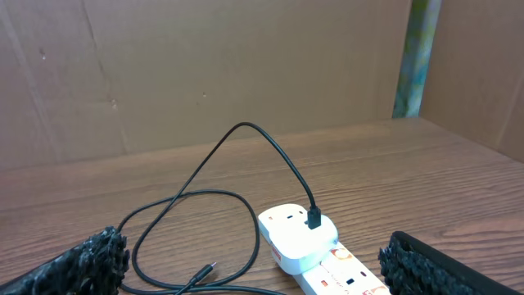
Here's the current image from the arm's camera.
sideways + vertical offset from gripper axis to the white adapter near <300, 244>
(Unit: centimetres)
right: 3.9 cm and down: 12.3 cm
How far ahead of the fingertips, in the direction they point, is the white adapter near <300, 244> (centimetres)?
12.4 cm
